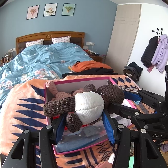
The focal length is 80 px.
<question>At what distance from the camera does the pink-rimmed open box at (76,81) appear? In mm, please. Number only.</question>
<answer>325</answer>
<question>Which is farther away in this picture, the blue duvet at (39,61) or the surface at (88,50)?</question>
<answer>surface at (88,50)</answer>
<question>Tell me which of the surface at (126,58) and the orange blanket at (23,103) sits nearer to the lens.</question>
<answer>orange blanket at (23,103)</answer>
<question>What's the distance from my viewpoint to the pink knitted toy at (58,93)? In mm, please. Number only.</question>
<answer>286</answer>
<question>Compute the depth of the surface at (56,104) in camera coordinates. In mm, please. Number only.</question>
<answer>99</answer>
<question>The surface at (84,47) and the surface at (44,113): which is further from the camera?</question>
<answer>surface at (84,47)</answer>
